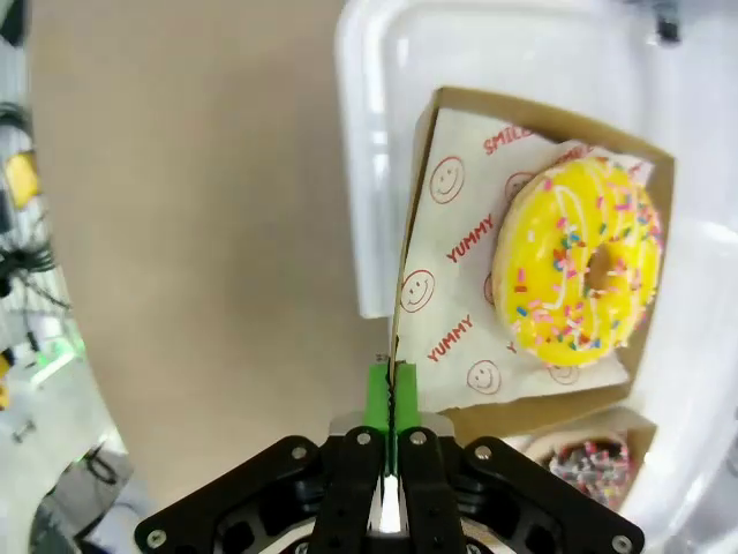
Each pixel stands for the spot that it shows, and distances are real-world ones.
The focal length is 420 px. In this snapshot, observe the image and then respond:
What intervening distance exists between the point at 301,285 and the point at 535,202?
0.512 feet

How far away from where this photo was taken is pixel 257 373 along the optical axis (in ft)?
0.930

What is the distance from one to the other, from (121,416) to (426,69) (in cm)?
37.0

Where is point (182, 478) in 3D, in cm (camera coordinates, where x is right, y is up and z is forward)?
(-18.2, -18.6, 34.8)

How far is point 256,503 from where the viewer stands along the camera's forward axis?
0.085 meters

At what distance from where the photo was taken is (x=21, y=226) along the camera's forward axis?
0.419m

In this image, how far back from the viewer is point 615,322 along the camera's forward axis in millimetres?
153

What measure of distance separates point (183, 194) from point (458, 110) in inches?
7.09

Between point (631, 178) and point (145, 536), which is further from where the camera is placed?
point (631, 178)

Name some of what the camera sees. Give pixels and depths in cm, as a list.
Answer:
- open cardboard box (420, 207): 14.4 cm

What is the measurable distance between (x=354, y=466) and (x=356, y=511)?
1.6 centimetres

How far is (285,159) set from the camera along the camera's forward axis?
22.4 cm

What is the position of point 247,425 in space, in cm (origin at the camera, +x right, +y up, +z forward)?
(-9.6, -10.8, 30.6)

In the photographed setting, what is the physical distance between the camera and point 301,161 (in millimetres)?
223

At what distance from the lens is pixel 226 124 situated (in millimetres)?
218

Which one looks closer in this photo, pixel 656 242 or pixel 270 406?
pixel 656 242

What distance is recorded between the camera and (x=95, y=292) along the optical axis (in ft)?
0.906

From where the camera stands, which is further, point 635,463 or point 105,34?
point 635,463
